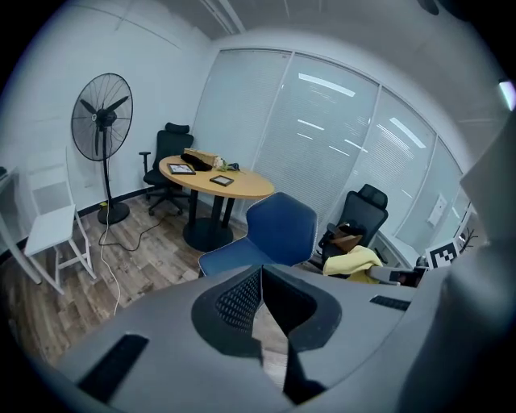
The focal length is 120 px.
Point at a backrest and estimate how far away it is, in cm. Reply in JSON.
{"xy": [282, 226], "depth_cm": 66.8}
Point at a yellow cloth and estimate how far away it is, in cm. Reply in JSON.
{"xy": [360, 258], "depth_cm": 20.2}
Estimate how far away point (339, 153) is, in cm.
104.7
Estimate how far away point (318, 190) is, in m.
1.23
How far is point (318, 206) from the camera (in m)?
1.28
